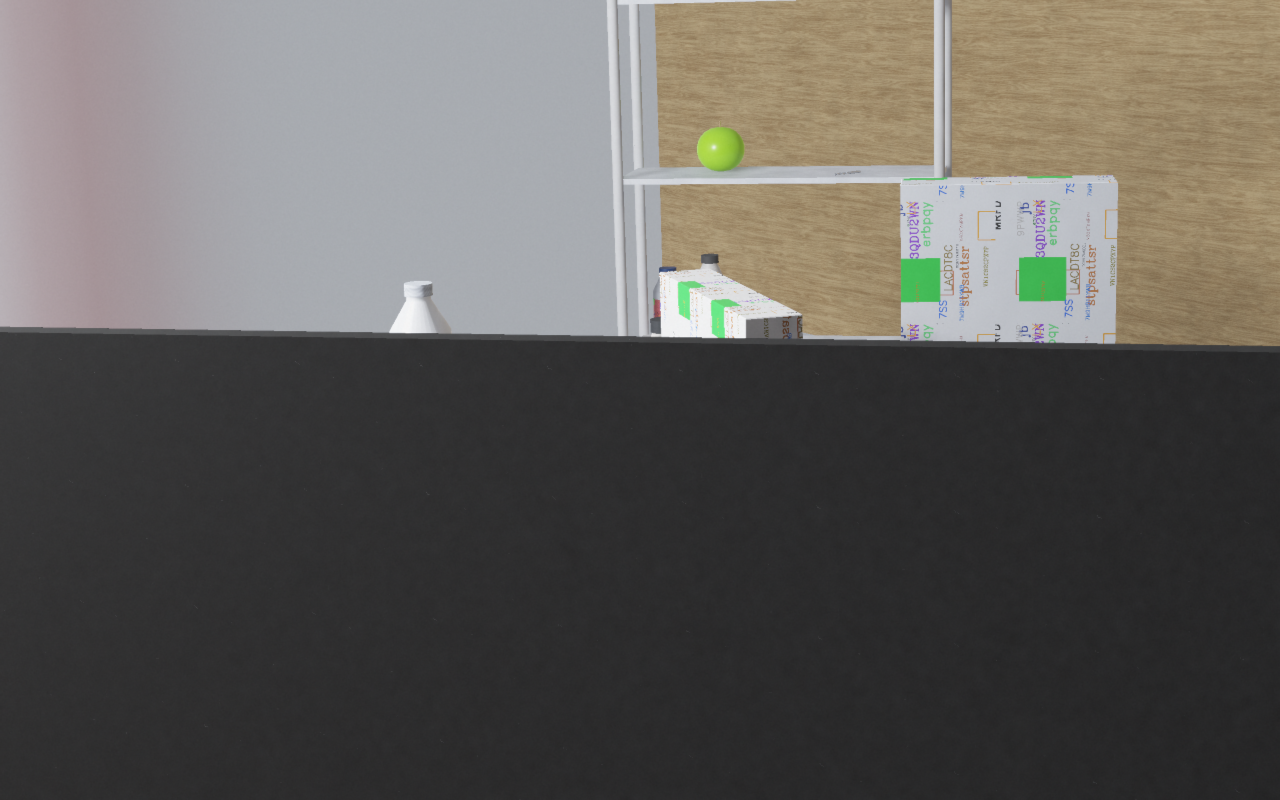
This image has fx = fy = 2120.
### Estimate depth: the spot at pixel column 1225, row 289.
5.31 meters

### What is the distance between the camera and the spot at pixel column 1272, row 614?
1.31 meters

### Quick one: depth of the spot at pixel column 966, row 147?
6.04 meters

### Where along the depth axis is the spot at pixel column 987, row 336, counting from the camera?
2.01 meters

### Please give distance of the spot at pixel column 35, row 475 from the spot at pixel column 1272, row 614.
0.84 meters

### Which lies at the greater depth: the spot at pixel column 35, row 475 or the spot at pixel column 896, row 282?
the spot at pixel column 896, row 282

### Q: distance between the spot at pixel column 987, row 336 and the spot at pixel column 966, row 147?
4.13 meters

